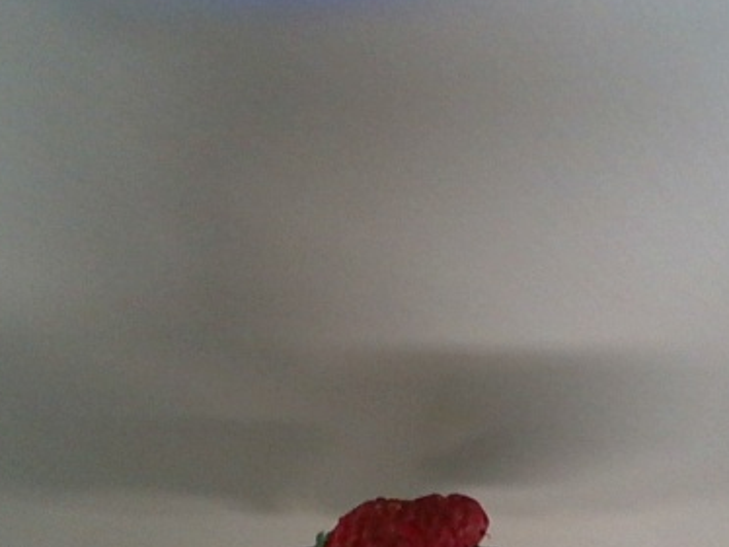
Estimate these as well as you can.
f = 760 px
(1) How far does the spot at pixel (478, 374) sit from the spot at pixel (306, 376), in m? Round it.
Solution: 0.04 meters
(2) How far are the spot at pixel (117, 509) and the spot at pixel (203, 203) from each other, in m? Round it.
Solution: 0.09 meters
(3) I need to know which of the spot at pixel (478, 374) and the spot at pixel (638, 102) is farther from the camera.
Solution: the spot at pixel (478, 374)
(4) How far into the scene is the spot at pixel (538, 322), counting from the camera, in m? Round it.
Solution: 0.17 meters
